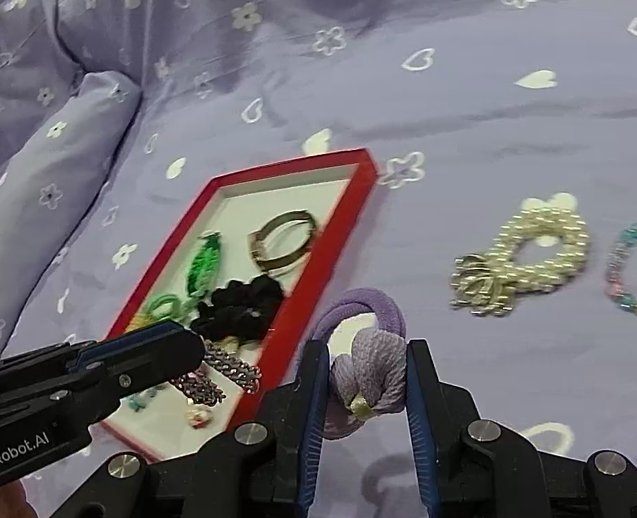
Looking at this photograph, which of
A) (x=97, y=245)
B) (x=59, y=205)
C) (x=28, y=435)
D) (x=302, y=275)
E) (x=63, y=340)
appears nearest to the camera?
(x=28, y=435)

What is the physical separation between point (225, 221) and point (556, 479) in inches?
16.51

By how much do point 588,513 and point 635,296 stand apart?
0.550ft

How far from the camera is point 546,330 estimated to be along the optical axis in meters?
0.195

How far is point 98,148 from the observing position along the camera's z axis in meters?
0.713

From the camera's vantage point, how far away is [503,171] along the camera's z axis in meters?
0.281

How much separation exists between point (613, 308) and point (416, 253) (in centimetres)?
13.6

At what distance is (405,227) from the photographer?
0.304 meters

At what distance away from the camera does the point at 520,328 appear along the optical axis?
0.205 meters

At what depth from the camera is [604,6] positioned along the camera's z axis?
30.0cm

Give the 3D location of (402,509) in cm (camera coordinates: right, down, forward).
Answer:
(3.5, 11.5, 16.8)

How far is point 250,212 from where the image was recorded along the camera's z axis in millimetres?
435

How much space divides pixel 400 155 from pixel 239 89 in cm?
32.9

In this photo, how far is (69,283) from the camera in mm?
565

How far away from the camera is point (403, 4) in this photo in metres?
0.439

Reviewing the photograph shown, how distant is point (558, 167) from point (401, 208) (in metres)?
0.124

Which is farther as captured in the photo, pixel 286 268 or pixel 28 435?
pixel 286 268

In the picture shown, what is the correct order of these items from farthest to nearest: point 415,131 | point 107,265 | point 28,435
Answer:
point 107,265, point 415,131, point 28,435

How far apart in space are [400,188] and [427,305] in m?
0.122

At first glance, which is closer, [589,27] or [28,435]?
[28,435]

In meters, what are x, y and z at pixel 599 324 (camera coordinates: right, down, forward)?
(0.141, 0.035, 0.179)

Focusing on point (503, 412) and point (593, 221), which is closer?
point (503, 412)

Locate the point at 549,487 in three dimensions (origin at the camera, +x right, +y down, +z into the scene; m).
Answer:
(0.041, 0.043, 0.061)
